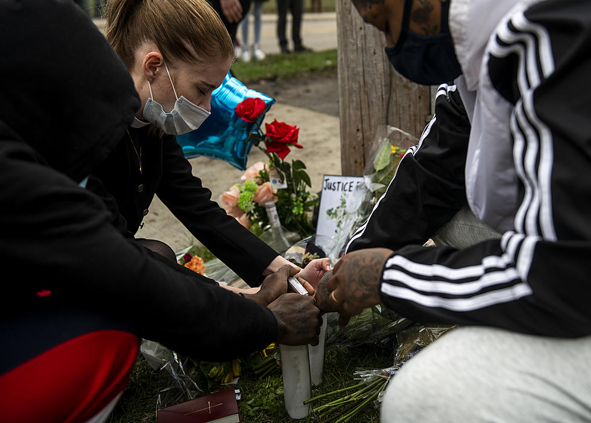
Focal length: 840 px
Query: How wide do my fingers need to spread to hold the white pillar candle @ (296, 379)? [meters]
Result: ~0.05 m
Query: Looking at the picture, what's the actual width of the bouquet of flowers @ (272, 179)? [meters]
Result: ~0.25 m
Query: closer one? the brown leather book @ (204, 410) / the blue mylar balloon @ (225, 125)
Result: The brown leather book
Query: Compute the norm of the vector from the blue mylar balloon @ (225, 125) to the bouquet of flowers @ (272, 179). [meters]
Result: ~0.20 m
